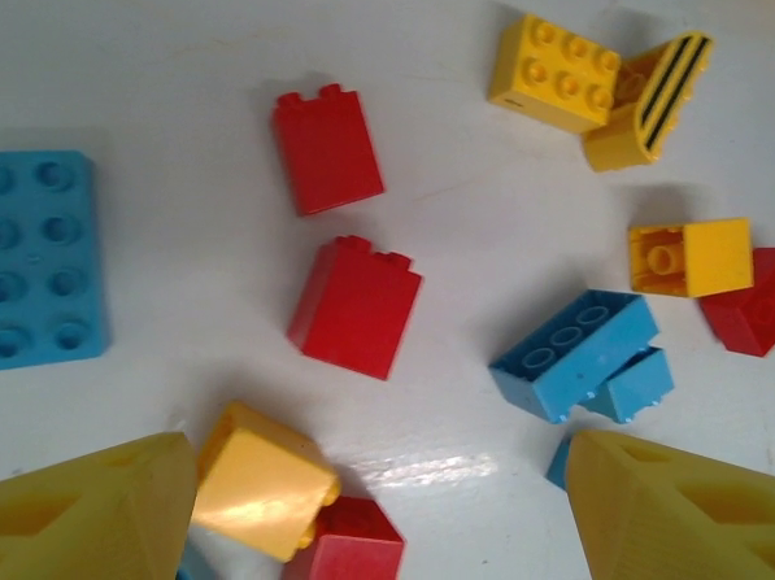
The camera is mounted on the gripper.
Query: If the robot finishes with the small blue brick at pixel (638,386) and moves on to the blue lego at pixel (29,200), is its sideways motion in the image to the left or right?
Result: left
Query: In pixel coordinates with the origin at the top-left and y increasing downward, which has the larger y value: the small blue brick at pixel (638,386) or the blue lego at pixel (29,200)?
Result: the small blue brick
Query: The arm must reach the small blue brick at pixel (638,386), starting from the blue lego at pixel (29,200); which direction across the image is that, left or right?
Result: right
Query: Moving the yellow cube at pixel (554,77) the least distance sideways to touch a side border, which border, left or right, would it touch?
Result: right
